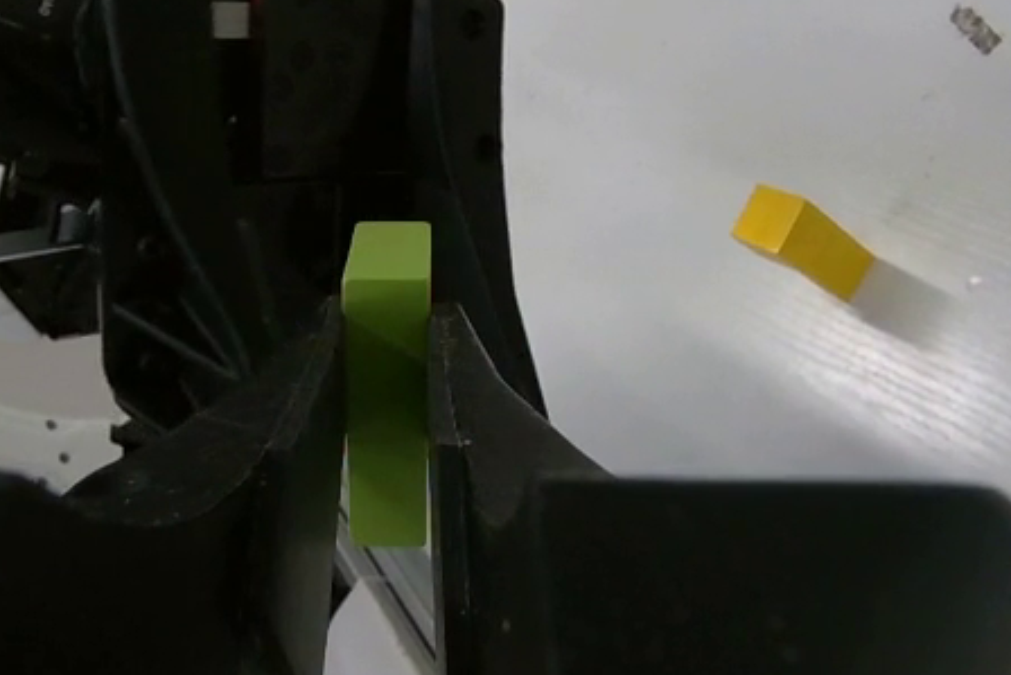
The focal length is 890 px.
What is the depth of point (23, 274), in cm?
31.5
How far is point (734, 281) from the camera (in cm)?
44.4
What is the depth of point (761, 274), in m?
0.435
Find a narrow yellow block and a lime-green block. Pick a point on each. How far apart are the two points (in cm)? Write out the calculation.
Narrow yellow block: pixel (777, 224), depth ≈ 35.5 cm
Lime-green block: pixel (387, 274), depth ≈ 13.6 cm
Difference in the image plane ≈ 14.8 cm
Depth difference = 35.5 − 13.6 = 21.9 cm
Straight-line distance = √(difference in the image plane² + depth difference²) = √(14.8² + 21.9²) = 26.4 cm
